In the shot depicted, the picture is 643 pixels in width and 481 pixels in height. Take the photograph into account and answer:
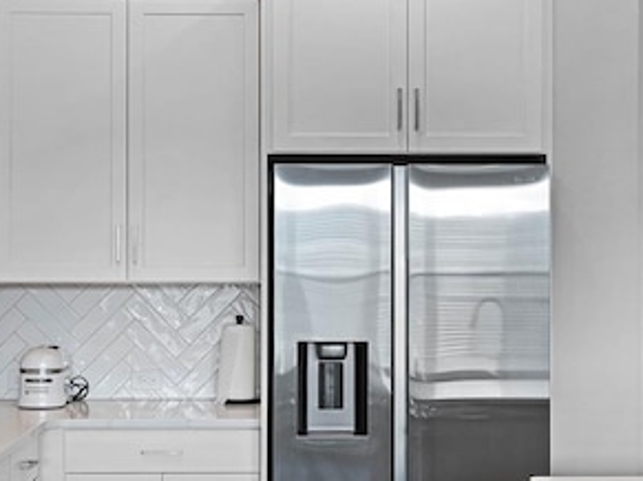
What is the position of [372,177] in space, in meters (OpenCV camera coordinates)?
(0.16, -0.20, 3.48)

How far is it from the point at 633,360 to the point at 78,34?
2.25 metres

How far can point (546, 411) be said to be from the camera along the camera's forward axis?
3503 millimetres

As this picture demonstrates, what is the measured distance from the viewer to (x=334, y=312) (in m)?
3.46

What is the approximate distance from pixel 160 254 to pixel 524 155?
1340 mm

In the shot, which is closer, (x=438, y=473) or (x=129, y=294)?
(x=438, y=473)

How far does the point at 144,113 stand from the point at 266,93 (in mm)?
581

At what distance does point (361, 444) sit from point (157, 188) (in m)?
1.22

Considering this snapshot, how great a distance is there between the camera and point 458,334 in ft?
11.4

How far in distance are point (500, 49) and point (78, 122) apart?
59.3 inches

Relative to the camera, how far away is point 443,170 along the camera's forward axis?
11.4 feet

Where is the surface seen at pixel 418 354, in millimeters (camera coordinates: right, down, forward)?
(305, 359, 3465)

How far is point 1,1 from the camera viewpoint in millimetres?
3964

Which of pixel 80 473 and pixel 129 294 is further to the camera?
pixel 129 294

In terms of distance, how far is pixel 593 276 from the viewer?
3.66 metres

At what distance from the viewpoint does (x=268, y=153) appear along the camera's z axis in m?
3.58

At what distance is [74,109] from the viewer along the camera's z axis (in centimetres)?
398

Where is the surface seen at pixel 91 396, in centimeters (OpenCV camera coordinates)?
(-90, 61, 425)

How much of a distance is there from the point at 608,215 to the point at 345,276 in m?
0.92

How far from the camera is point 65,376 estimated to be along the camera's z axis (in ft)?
13.7
